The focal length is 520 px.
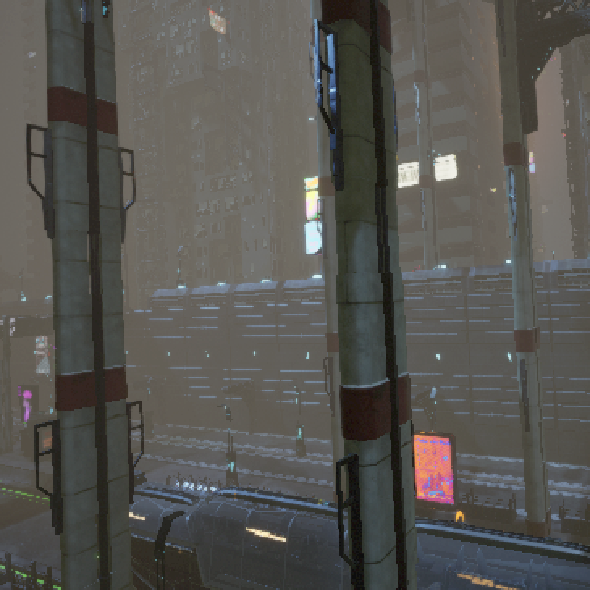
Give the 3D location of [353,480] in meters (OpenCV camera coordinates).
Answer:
(1.27, 3.84, 10.79)

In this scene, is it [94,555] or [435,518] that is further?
[435,518]

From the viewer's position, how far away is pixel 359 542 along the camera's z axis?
10.8 metres

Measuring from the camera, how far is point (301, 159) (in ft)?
242

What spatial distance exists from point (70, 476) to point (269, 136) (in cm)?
5735

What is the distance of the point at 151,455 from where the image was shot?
4559 cm

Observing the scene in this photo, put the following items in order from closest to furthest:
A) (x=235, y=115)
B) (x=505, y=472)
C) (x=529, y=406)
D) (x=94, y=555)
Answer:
(x=94, y=555) < (x=529, y=406) < (x=505, y=472) < (x=235, y=115)

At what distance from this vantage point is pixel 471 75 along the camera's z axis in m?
52.1

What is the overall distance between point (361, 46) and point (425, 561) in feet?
50.2

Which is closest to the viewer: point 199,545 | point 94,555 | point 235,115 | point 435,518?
point 94,555

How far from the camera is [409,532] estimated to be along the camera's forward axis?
12063mm

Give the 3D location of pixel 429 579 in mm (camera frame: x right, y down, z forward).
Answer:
(4312, 8973, 16199)

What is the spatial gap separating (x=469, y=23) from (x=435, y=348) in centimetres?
3629

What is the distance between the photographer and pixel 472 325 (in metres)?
37.3

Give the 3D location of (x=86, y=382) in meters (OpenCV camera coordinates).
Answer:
(-6.40, 2.71, 17.54)

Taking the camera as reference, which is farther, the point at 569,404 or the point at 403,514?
the point at 569,404

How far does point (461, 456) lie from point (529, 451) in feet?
48.6

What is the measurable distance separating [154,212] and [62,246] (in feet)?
205

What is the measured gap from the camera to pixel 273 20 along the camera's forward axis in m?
69.7

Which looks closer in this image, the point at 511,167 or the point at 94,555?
the point at 94,555

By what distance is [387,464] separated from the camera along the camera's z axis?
11301 mm

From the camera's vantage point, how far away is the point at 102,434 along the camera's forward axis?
17.8 m

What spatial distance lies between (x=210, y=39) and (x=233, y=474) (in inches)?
2325
